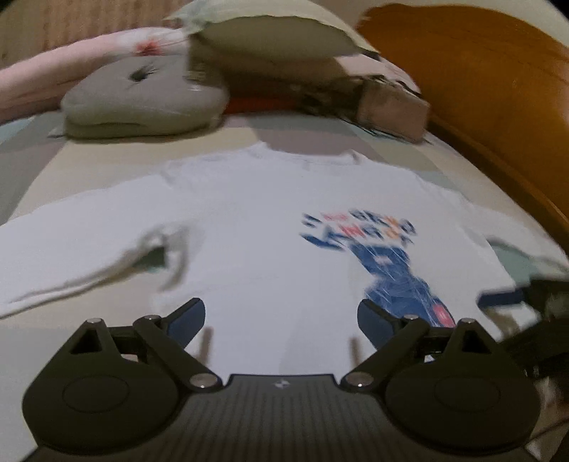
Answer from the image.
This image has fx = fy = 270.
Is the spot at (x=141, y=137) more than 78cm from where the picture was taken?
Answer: No
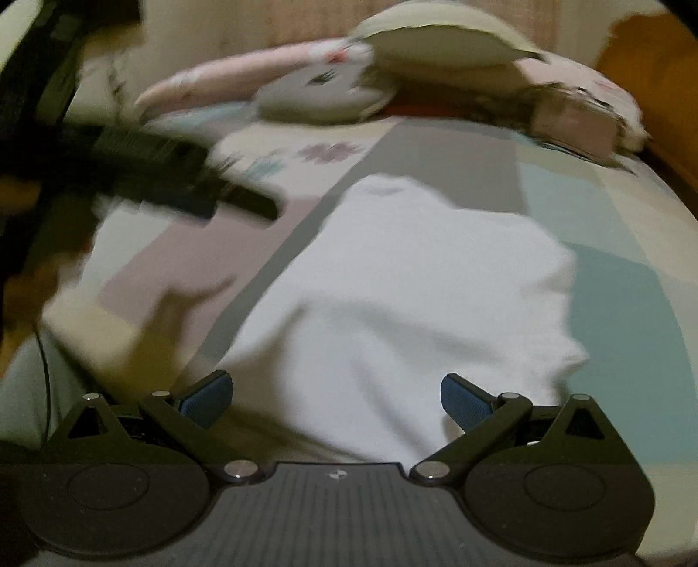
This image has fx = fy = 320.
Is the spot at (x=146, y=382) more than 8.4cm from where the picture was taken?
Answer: Yes
